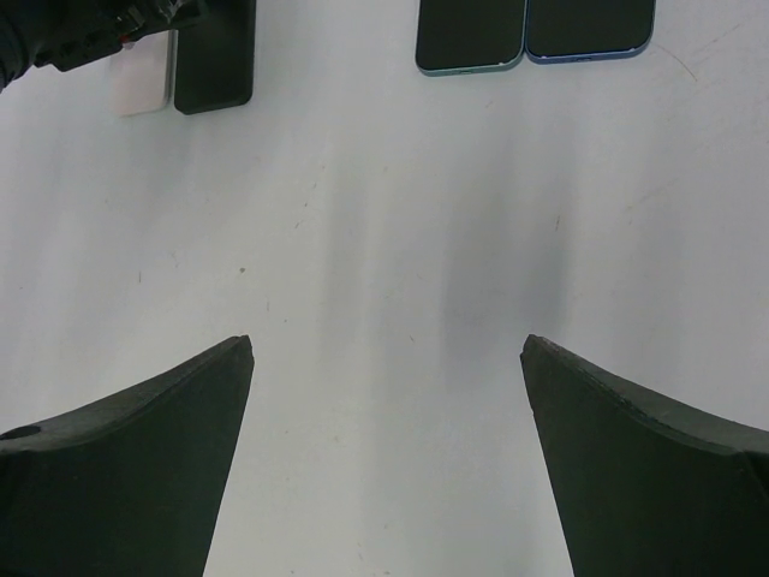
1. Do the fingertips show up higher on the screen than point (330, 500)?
Yes.
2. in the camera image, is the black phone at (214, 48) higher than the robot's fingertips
Yes.
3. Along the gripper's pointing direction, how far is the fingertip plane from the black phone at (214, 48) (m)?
The black phone at (214, 48) is 0.306 m ahead.
